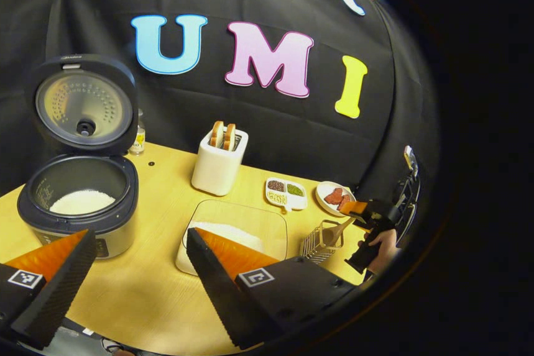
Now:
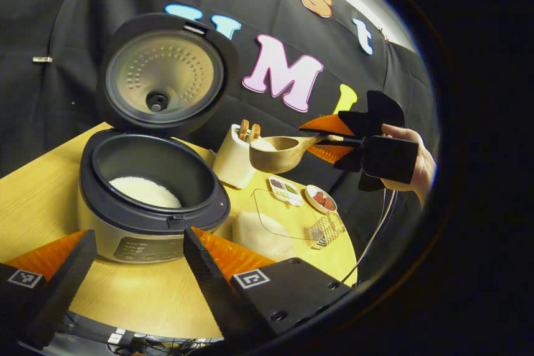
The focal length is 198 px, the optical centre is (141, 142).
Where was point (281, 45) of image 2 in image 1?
[257, 29]
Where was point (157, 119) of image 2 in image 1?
[95, 141]
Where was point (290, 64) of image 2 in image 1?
[273, 47]
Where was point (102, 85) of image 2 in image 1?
[40, 122]
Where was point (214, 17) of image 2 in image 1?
[178, 19]
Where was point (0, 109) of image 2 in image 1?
[16, 139]
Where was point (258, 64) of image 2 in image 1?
[238, 56]
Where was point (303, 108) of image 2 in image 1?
[303, 93]
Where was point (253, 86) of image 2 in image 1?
[237, 80]
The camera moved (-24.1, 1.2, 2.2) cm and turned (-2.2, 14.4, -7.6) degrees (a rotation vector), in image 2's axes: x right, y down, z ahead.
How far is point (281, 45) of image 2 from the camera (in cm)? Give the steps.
Match in image 1: (257, 29)
Lens distortion: too large to triangulate
Depth ≈ 59.5 cm
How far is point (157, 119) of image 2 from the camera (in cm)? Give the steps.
Match in image 1: (95, 141)
Lens distortion: small
Without the rotation = (95, 141) rotated by (2.2, -14.4, 7.6) degrees = (39, 123)
Parallax in x = 39 - 157 = -118 px
Pixels from centre = 39 - 141 = -102 px
Depth = (focal length × move right - pixels from centre × move ahead) / parallax = (198 × (-24.1) - (-102) × 2.2) / (-118) = (-4771.8 - (-224.4)) / (-118) = -4547.4 / (-118) = 38.5 cm
